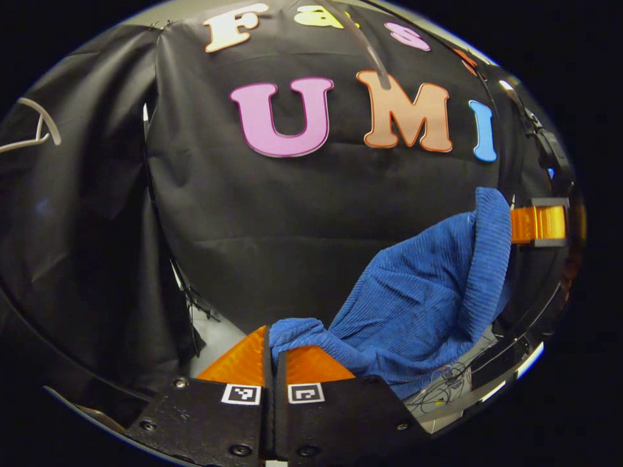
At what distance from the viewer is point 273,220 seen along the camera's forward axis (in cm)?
63.2

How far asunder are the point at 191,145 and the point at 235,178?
0.205 meters

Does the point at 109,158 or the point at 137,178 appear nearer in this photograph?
the point at 109,158

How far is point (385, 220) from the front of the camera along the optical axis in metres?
0.647

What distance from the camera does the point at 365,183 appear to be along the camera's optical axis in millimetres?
597

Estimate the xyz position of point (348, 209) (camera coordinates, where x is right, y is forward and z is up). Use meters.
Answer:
(0.115, 0.630, 0.082)

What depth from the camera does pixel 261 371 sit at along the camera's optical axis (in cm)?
8.8

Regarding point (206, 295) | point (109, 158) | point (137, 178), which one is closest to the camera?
point (109, 158)

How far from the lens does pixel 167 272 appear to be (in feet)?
2.135

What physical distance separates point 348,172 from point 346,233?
0.217 m

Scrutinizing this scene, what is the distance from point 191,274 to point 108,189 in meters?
0.500

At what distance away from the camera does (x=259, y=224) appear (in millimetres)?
636

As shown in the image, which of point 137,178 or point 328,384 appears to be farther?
point 137,178

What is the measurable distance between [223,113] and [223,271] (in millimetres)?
626

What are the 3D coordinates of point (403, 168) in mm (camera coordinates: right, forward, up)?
(298, 578, 227)

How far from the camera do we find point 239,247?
66.2cm

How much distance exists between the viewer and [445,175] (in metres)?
0.574
